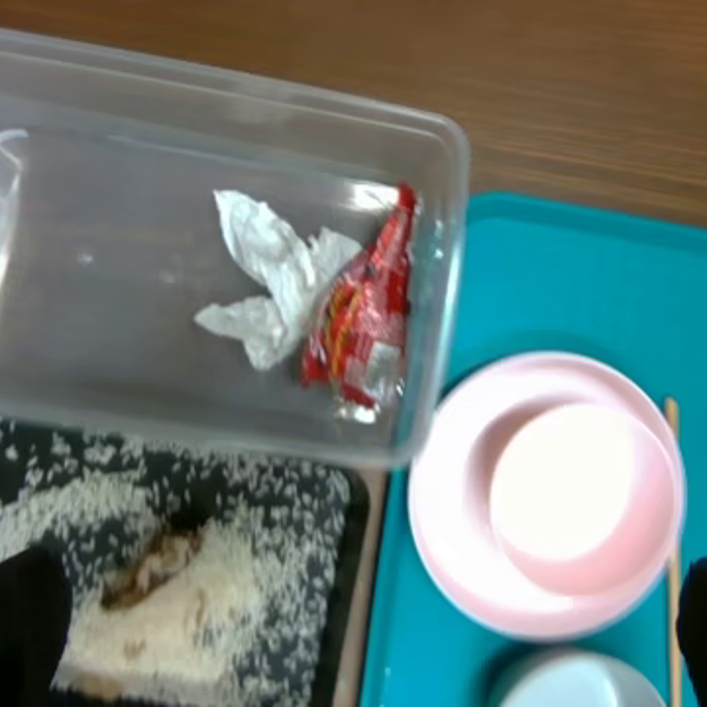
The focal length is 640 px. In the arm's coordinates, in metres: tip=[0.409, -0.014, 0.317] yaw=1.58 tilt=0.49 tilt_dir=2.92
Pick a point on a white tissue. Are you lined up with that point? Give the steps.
White tissue: pixel (293, 266)
Going straight down, the gripper lands at: (315, 419)
Gap right in the picture ≈ -0.015 m
Gap up in the picture ≈ 0.095 m
Picture right, in the arm's axes = (cos(yaw), sin(yaw)) = (cos(1.58), sin(1.58)) = (-0.009, 1.000)
Picture up, in the arm's axes = (-sin(yaw), cos(yaw)) = (-1.000, -0.009)
Move = gap right · picture right + gap up · picture up = -0.015 · (-0.009, 1.000) + 0.095 · (-1.000, -0.009) = (-0.095, -0.016) m
New position = tip + move = (0.409, -0.014) + (-0.095, -0.016) = (0.314, -0.030) m
Distance to move = √((-0.095)² + (-0.016)²) = 0.096 m
Lined up (within 0.02 m)? 0.096 ≥ 0.02, so no
